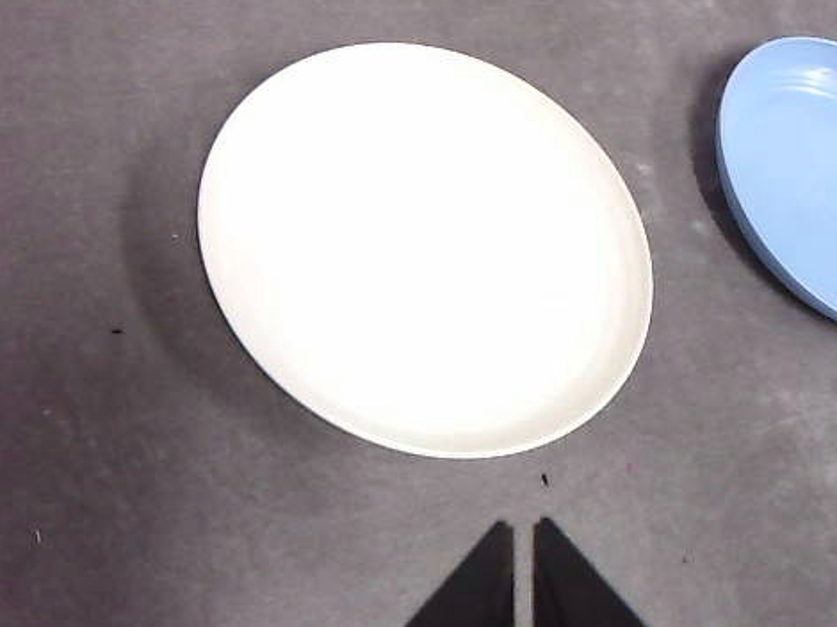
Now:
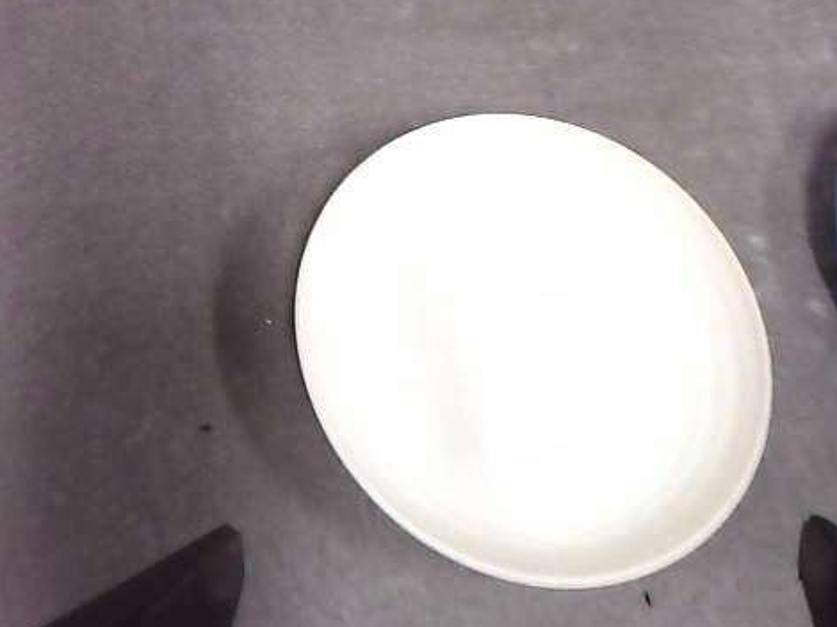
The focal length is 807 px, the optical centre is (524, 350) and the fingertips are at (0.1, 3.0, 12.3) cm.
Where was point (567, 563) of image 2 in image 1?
[464, 443]
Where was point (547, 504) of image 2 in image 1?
[448, 396]
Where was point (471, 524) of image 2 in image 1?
[377, 415]
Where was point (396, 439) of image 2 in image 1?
[302, 337]
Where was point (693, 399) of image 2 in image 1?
[584, 305]
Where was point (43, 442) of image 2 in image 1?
out of view
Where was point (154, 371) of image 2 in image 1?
[65, 279]
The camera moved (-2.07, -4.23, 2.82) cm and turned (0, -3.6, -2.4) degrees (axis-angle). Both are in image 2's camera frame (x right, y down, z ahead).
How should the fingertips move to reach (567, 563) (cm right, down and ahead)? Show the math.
Same point in image 1: (464, 443)
Lens distortion: small
Corrected for the turn = (464, 443) rotated by (0, 3.6, 2.4) degrees = (511, 441)
Parallax in y = 441 − 563 = -122 px
Pixels from centre = 441 − 350 = 91 px
Depth = (focal length × move down − pixels from centre × move ahead) / parallax = (807 × (-4.23) − 91 × 2.82) / (-122) = (-3413.61 − 256.62) / (-122) = -3670.23 / (-122) = 30.1 cm
Right of the camera = (x − centre x) × depth / focal length = (567 − 524) × 30.1 / 807 = 1.6 cm
Down from the camera = (y − centre y) × depth / focal length = (563 − 350) × 30.1 / 807 = 7.9 cm
Offset = (right, down, depth) − fingertips = (1.6, 7.9, 30.1) − (0.1, 3.0, 12.3) = (1.5, 4.9, 17.8) cm
Between the fingers? no
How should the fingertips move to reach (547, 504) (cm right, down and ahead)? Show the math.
Same point in image 1: (448, 396)
Lens distortion: small
Corrected for the turn = (448, 396) rotated by (0, 3.6, 2.4) degrees = (497, 394)
Parallax in y = 394 − 504 = -110 px
Pixels from centre = 394 − 350 = 44 px
Depth = (focal length × move down − pixels from centre × move ahead) / parallax = (807 × (-4.23) − 44 × 2.82) / (-110) = (-3413.61 − 124.08) / (-110) = -3537.69 / (-110) = 32.2 cm
Right of the camera = (x − centre x) × depth / focal length = (547 − 524) × 32.2 / 807 = 0.9 cm
Down from the camera = (y − centre y) × depth / focal length = (504 − 350) × 32.2 / 807 = 6.1 cm
Offset = (right, down, depth) − fingertips = (0.9, 6.1, 32.2) − (0.1, 3.0, 12.3) = (0.8, 3.1, 19.9) cm
Between the fingers? no
